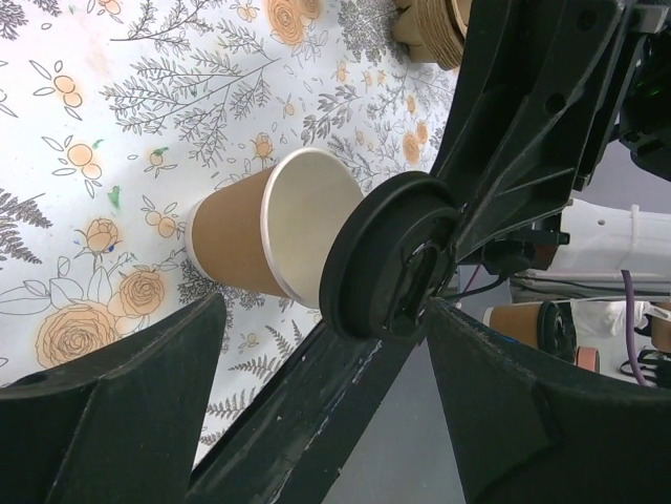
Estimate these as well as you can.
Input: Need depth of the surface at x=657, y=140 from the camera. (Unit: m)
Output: Around 0.259 m
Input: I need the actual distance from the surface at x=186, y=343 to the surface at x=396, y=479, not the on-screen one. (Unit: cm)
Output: Around 42.3 cm
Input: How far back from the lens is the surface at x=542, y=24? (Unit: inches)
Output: Around 7.5 in
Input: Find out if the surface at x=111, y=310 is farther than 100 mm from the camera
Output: Yes
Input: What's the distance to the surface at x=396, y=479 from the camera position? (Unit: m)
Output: Around 0.451 m
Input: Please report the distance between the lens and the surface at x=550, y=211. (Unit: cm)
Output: Around 21.9 cm
